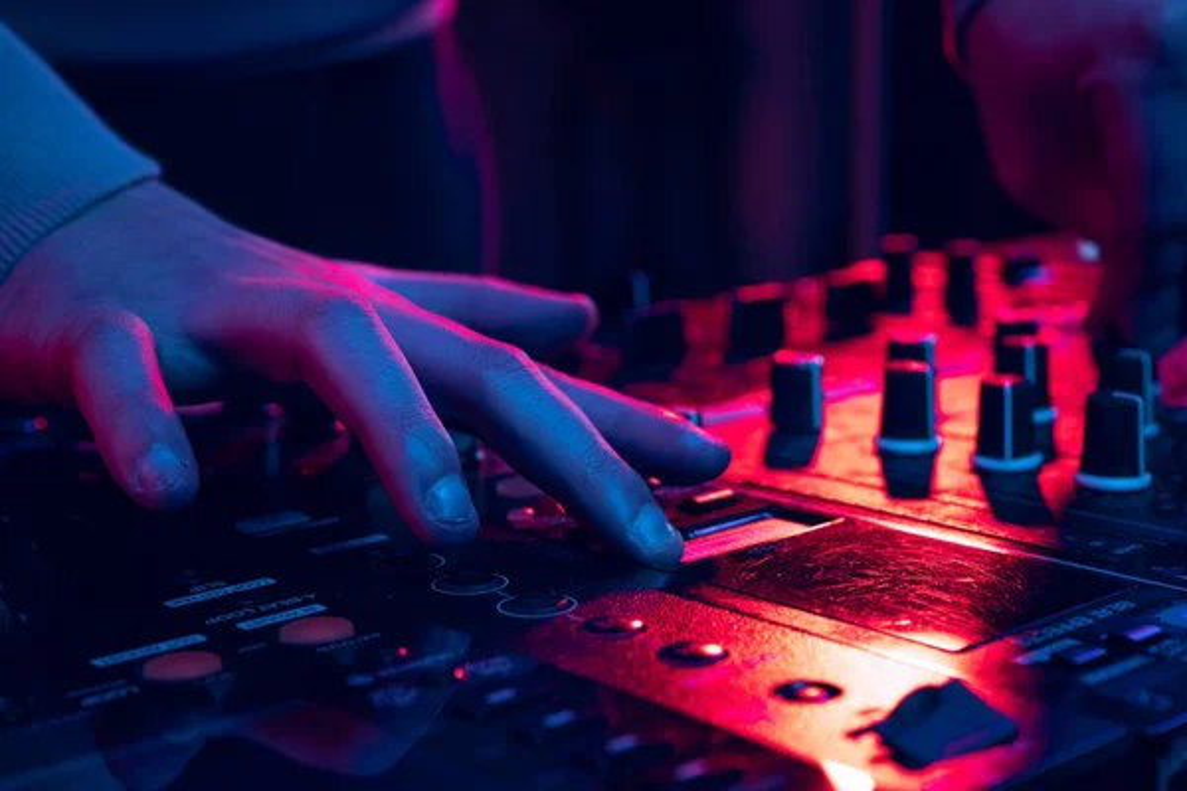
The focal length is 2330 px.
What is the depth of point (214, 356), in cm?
44.4
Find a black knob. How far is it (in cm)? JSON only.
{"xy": [1112, 443], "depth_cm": 42.3}
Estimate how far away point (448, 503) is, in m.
0.377
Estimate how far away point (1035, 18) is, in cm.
59.9
